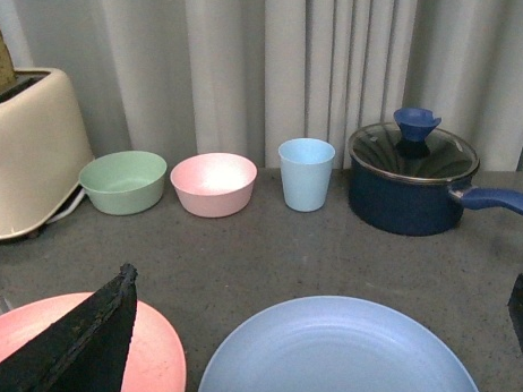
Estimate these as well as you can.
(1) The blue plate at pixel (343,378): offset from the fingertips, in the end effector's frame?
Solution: In the end effector's own frame, reaching the blue plate at pixel (343,378) takes a move of 0.043 meters right, 0.267 meters down and 0.175 meters forward.
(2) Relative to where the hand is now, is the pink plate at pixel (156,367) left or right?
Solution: left
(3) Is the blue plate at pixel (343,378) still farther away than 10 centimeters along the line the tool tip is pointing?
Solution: yes
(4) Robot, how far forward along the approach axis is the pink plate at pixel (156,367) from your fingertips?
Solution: About 0.174 meters along the axis.
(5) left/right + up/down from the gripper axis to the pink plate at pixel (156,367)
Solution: It's 0.115 meters left and 0.252 meters down in the gripper's frame.
